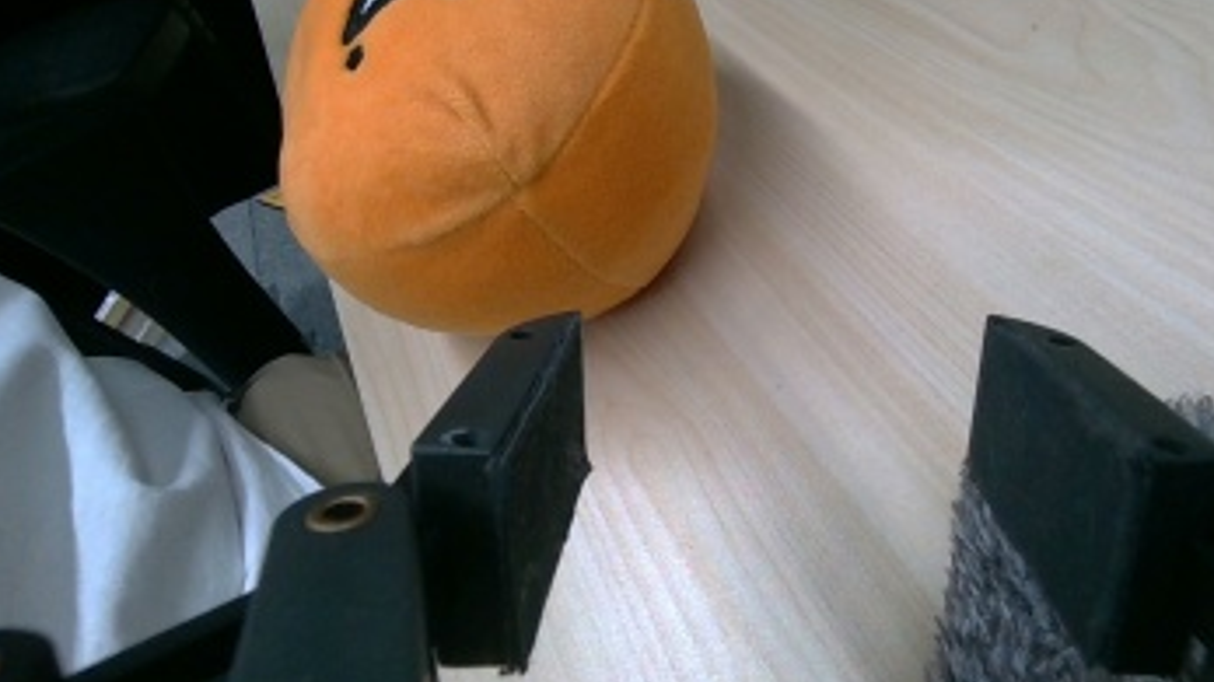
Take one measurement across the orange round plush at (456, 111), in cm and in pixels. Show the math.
Real size ≈ 10.1 cm
Edges: (288, 111), (715, 111)
Apparent size = 715 - 288 = 427 px
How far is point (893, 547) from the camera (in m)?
0.164
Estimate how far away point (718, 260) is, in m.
0.226
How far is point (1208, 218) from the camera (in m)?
0.179
